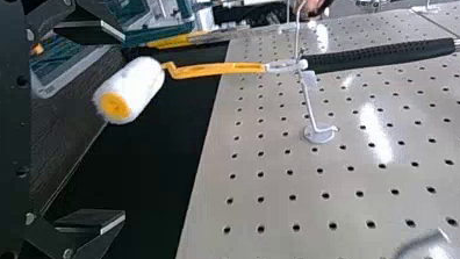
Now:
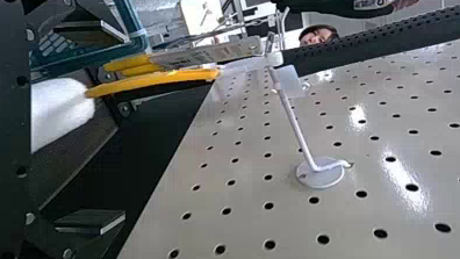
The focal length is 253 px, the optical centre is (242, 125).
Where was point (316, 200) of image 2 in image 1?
[315, 149]
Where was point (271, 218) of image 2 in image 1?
[289, 159]
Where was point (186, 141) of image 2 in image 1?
[218, 102]
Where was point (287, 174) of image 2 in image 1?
[298, 133]
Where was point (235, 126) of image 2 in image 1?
[255, 93]
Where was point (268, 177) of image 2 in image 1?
[285, 133]
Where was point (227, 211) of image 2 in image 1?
[261, 154]
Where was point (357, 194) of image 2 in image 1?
[340, 147]
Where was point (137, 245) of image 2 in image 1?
[207, 171]
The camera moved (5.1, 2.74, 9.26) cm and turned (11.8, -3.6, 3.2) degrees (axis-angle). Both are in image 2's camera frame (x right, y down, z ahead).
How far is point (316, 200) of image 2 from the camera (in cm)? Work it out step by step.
Same point in image 1: (315, 149)
Lens distortion: small
Without the rotation = (315, 149) rotated by (-11.8, 3.6, -3.2) degrees = (339, 200)
Shift in x = 339 − 316 = 23 px
Pixels from centre = 339 − 242 = 97 px
Depth = (focal length × move right − pixels from centre × move ahead) ÷ shift = (253 × 5.1 − 97 × 9.26) ÷ 23 = (1290.3 − 898.22) ÷ 23 = 392.08 ÷ 23 = 17.0 cm
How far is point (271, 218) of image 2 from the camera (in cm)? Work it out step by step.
Same point in image 1: (289, 159)
Lens distortion: small
Without the rotation = (289, 159) rotated by (-11.8, 3.6, -3.2) degrees = (312, 212)
Shift in x = 312 − 271 = 41 px
Pixels from centre = 312 − 242 = 70 px
Depth = (focal length × move right − pixels from centre × move ahead) ÷ shift = (253 × 5.1 − 70 × 9.26) ÷ 41 = (1290.3 − 648.2) ÷ 41 = 642.1 ÷ 41 = 15.7 cm
